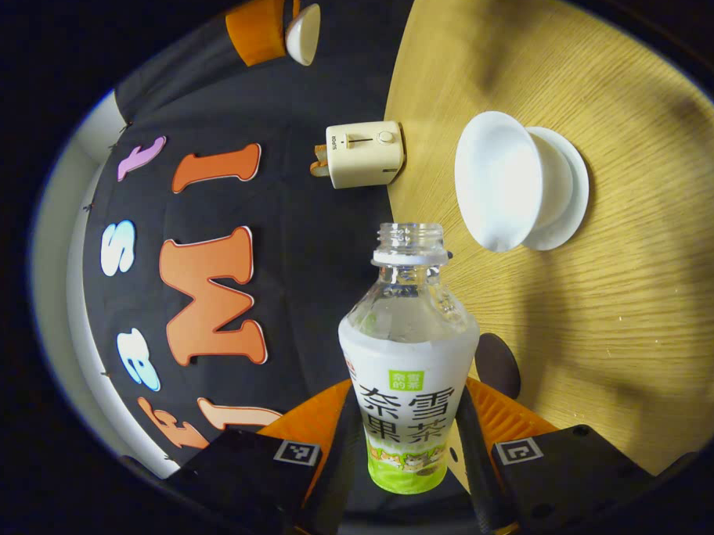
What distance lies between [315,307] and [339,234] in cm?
20.7

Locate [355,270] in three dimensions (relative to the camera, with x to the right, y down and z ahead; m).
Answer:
(-0.003, 0.007, 0.595)

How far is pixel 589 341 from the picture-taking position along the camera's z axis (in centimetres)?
8.9

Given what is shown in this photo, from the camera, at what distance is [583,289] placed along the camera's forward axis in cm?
9.5

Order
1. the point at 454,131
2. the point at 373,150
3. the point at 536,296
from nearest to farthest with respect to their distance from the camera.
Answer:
the point at 536,296, the point at 454,131, the point at 373,150

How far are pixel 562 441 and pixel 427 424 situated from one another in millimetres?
58

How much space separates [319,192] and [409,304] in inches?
23.09

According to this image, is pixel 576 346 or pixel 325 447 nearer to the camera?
pixel 325 447

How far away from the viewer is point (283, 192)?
0.60 m

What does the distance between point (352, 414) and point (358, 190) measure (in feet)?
1.96

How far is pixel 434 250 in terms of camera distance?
0.09 metres

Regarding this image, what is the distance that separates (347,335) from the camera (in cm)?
8.9

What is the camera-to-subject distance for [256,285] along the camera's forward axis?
1.854 ft

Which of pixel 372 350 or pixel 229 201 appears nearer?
pixel 372 350

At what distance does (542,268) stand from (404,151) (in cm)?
40.3

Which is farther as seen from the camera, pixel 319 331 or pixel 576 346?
pixel 319 331

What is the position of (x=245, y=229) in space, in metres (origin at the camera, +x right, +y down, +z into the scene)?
(-0.286, -0.109, 0.586)

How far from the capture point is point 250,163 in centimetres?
61.6

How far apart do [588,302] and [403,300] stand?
108 mm

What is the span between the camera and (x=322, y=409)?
9.8 centimetres

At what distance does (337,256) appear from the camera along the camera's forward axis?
597mm

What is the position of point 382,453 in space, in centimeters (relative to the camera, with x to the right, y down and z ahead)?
(0.7, 11.1, 9.8)

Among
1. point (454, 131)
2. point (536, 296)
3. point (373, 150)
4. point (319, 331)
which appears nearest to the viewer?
point (536, 296)
